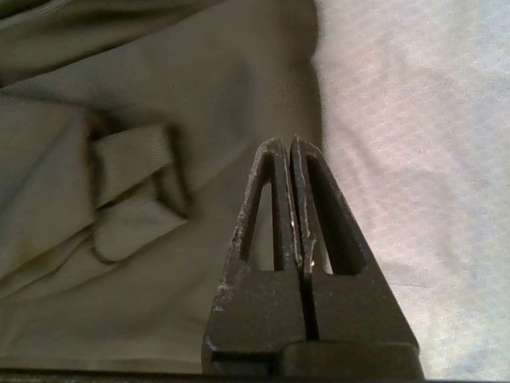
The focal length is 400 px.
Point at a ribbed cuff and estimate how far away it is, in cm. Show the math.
Location: (129, 156)
Opposite edges: (116, 133), (138, 184)
Apparent span = √((138 - 116)² + (184 - 133)²) = 56 px
Real span ≈ 3.3 cm
Depth = focal length × real span / apparent span = 400 × 3.3 / 56 = 23.6 cm
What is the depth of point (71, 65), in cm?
24.6
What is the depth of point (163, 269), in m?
0.259
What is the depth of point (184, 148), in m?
0.247
